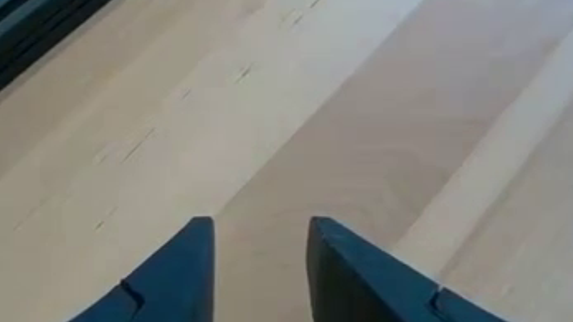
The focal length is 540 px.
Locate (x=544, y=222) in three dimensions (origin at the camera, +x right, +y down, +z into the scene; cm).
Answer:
(7.4, 1.8, 16.9)

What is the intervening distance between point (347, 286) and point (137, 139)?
11.9 cm

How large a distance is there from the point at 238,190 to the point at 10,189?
0.255 ft

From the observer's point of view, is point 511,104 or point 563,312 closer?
point 563,312

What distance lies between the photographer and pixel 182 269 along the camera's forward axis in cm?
7.8

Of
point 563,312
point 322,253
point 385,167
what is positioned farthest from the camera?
point 385,167

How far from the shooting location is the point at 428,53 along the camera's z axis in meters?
0.200

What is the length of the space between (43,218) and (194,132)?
0.189 ft

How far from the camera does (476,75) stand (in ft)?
0.643

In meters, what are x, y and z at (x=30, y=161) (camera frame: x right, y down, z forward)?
(-0.089, 0.000, 0.175)

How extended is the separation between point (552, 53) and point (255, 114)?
106 mm

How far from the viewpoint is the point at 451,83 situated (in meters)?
0.194

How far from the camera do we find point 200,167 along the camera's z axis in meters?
0.176

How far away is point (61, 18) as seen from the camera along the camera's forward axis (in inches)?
7.82

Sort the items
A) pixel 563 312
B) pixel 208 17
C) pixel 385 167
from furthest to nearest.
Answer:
pixel 208 17 > pixel 385 167 > pixel 563 312

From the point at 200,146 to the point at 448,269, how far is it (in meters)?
0.085

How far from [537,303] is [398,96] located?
76mm

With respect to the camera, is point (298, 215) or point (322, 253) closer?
point (322, 253)

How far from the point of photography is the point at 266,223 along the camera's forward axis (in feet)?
0.546

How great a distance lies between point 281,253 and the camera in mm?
162

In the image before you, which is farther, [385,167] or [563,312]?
[385,167]

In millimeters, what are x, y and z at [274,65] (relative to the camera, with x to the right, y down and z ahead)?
(-5, -35, 197)

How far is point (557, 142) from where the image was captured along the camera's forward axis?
7.20 inches
